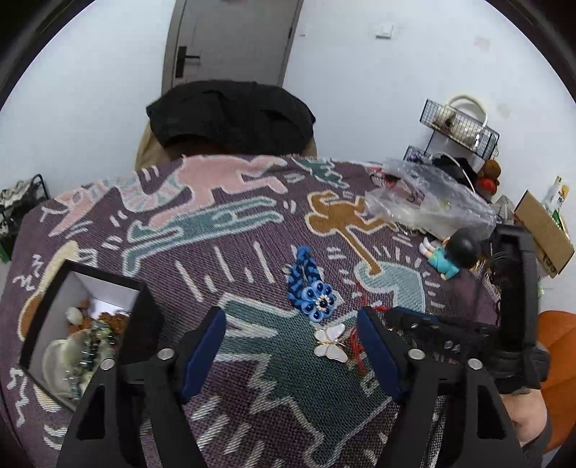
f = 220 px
**In three-dimensional space, how far apart are the spot at pixel x=427, y=279 and the spot at pixel x=315, y=215 in centimetres?**
about 20 centimetres

**Please tell me the depth of the spot at pixel x=327, y=245 as seen from the camera. I need it in centimetres.**
about 29 centimetres

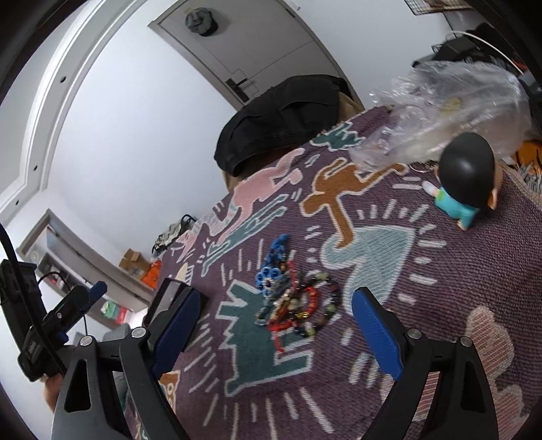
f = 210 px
**In three-dimensional space, how far apart are the spot at pixel x=211, y=201 and the spot at pixel x=376, y=101 in centimetres?**
about 185 centimetres

**Please tell me the depth of the spot at pixel x=149, y=308 as seen from the camera. I need it in centimetres.**
about 35 centimetres

